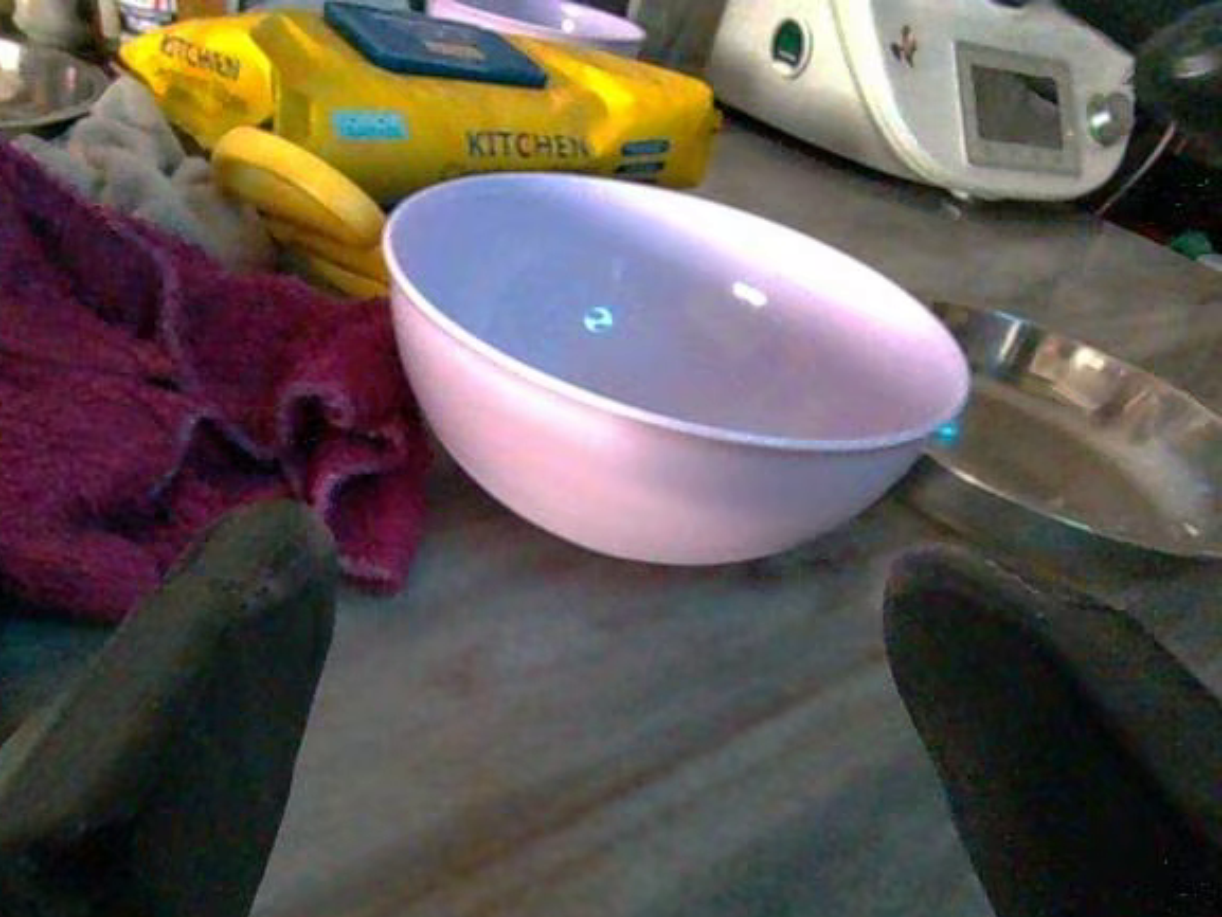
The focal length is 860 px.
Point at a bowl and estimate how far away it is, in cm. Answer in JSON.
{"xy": [670, 363], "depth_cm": 25.7}
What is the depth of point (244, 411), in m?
0.196
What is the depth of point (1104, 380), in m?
0.325
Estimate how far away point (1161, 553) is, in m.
0.231
